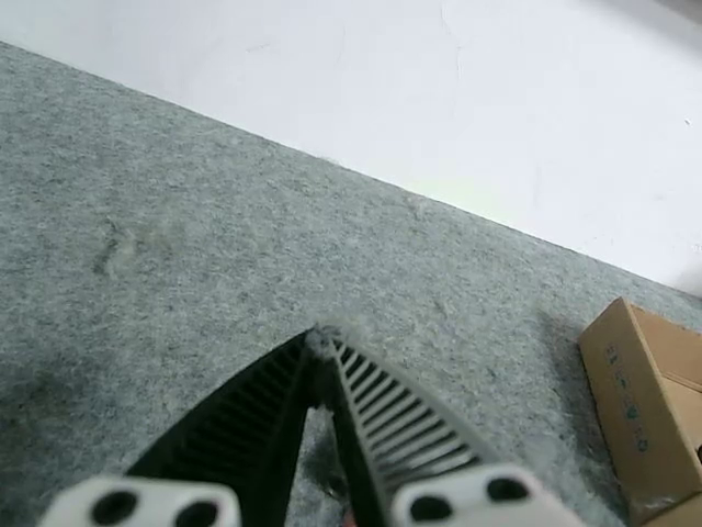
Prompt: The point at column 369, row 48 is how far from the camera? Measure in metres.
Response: 0.401 meters

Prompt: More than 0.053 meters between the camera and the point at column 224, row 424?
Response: yes

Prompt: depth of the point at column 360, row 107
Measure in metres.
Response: 0.430 meters

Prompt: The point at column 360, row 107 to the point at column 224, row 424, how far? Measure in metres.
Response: 0.377 meters

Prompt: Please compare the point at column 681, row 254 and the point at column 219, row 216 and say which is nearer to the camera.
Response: the point at column 219, row 216

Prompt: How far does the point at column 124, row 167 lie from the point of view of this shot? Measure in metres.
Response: 0.339 meters

